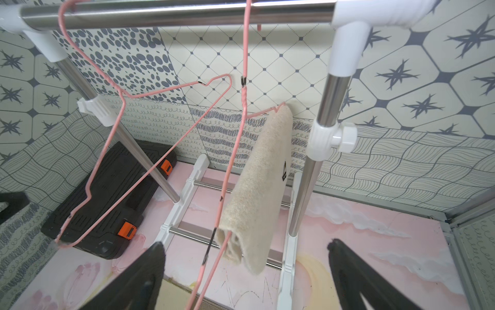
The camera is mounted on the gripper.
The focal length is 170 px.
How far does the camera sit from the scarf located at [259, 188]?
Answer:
Approximately 0.272 meters
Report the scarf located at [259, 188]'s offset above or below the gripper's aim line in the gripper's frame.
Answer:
0.080 meters down
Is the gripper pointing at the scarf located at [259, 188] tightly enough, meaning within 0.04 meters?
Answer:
No
